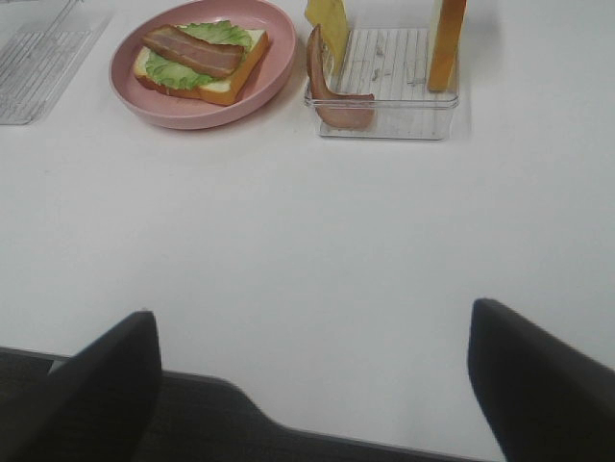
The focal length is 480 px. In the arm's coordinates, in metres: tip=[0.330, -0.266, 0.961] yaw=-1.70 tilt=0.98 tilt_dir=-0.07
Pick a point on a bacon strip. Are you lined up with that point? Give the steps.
Bacon strip: pixel (216, 60)
Where the gripper would land if it went straight down: below the picture
Error right in the picture ~ -0.104 m
Error up in the picture ~ 0.372 m
Picture right, in the arm's axes = (cos(yaw), sin(yaw)) = (cos(-1.70), sin(-1.70)) = (-0.129, -0.992)
Picture up, in the arm's axes = (-sin(yaw), cos(yaw)) = (0.992, -0.129)
Move = error right * picture right + error up * picture up = -0.104 * (-0.129, -0.992) + 0.372 * (0.992, -0.129) = (0.382, 0.055) m
Target = tip + move = (0.330, -0.266) + (0.382, 0.055) = (0.712, -0.211) m
Distance to move = sqrt(0.382**2 + 0.055**2) = 0.386 m
Lined up (within 0.02 m)? 0.386 >= 0.02, so no
